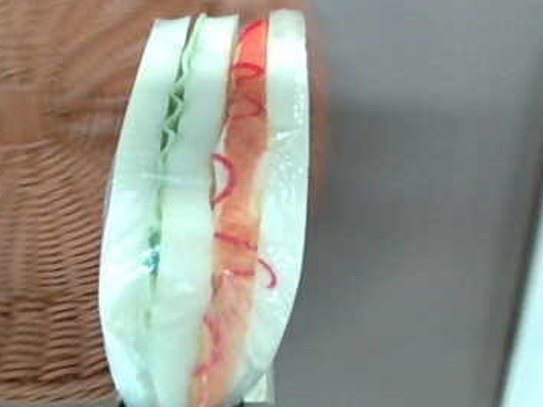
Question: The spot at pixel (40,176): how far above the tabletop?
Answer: Roughly 1.6 cm

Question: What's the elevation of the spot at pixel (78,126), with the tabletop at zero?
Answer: Roughly 1.7 cm

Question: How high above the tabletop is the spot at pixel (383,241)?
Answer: Roughly 0.0 cm

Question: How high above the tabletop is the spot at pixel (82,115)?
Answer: Roughly 1.7 cm

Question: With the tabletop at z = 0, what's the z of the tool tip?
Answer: Roughly 17.1 cm

